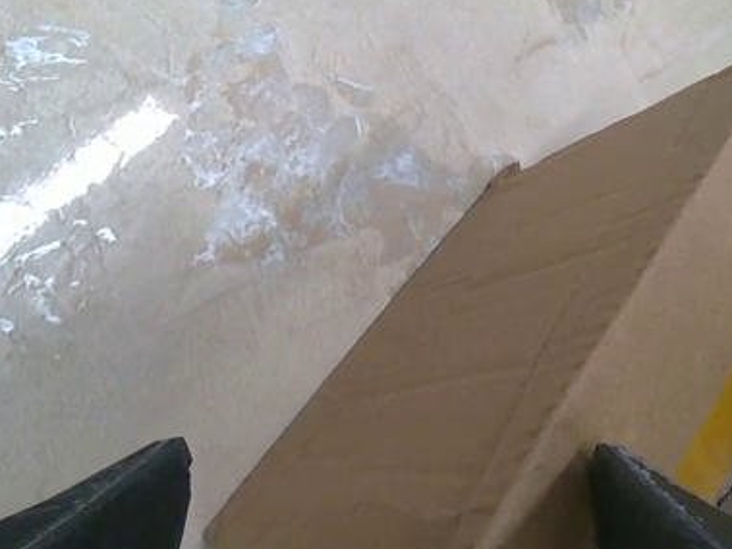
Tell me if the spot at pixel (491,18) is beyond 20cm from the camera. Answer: Yes.
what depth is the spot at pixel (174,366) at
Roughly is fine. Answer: Approx. 24cm.
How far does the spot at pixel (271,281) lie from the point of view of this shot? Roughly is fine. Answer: Approx. 27cm.
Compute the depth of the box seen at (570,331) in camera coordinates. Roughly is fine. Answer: Approx. 17cm.
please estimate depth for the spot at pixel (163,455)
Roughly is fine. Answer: Approx. 14cm.
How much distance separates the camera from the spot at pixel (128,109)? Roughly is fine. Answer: Approx. 25cm.
